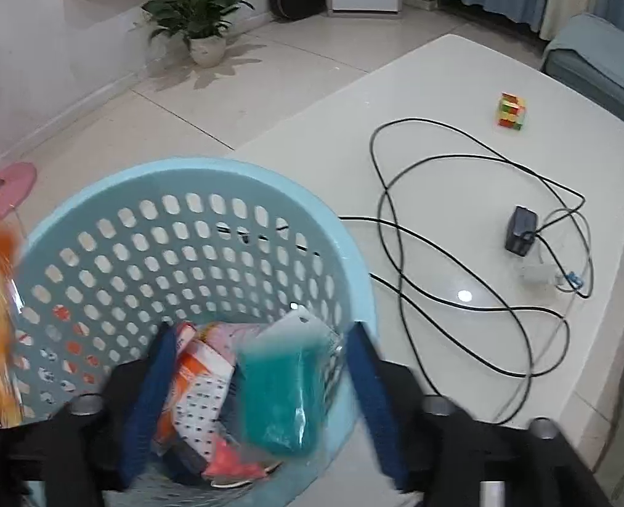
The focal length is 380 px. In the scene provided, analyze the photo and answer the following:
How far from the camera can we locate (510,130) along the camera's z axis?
702mm

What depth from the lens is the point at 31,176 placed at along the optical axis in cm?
125.1

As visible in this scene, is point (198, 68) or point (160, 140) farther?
point (198, 68)

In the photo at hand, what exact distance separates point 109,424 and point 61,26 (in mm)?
1844

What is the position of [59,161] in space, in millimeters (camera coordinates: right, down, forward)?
(-1074, -396, 1334)

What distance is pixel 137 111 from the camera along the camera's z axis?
1.490 meters

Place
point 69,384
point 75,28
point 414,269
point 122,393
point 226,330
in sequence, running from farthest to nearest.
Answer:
point 75,28
point 414,269
point 226,330
point 69,384
point 122,393

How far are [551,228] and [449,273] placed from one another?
0.224 meters

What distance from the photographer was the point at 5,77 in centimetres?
110.9

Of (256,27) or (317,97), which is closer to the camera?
(317,97)

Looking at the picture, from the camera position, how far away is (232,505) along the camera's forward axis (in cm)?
14.1

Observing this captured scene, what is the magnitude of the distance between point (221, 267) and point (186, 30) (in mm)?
1591

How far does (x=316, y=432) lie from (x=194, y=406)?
0.200m

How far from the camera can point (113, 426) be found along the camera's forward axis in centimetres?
6.5

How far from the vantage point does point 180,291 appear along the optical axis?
372 mm

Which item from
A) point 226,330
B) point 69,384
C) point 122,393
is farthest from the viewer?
point 226,330

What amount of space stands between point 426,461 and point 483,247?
52.1 centimetres

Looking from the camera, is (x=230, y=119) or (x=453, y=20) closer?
(x=230, y=119)

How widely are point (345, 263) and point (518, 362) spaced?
1.158ft

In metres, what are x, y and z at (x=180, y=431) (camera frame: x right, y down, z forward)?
(-0.114, 0.162, 0.301)

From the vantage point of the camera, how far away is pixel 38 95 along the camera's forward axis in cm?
128.8

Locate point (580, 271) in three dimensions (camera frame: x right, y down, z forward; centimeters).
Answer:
(43.0, 3.2, 49.3)

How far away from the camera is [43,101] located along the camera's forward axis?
4.348 ft
